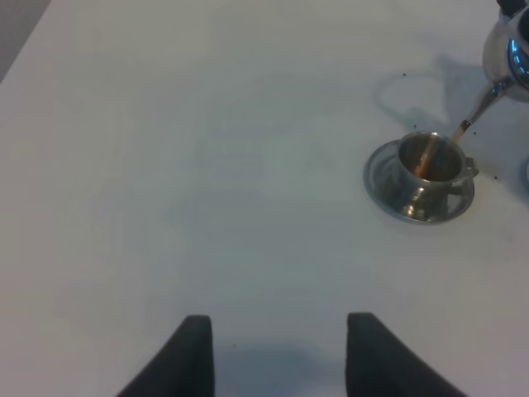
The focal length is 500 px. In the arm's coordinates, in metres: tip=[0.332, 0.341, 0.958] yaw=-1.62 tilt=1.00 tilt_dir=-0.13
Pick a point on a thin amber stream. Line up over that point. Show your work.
Thin amber stream: pixel (460, 131)
Going straight down, the gripper lands: below the image
Error right in the image ≈ 0.200 m
Error up in the image ≈ 0.263 m
Image right, in the arm's axes = (cos(yaw), sin(yaw)) = (cos(-1.62), sin(-1.62)) = (-0.049, -0.999)
Image up, in the arm's axes = (-sin(yaw), cos(yaw)) = (0.999, -0.049)
Move = error right × image right + error up × image up = 0.200 × (-0.049, -0.999) + 0.263 × (0.999, -0.049) = (0.253, -0.213) m
Target = tip + move = (0.332, 0.341) + (0.253, -0.213) = (0.585, 0.128) m
Distance to move = √(0.253² + (-0.213)²) = 0.331 m
Already lined up (within 0.02 m)? 0.331 ≥ 0.02, so no
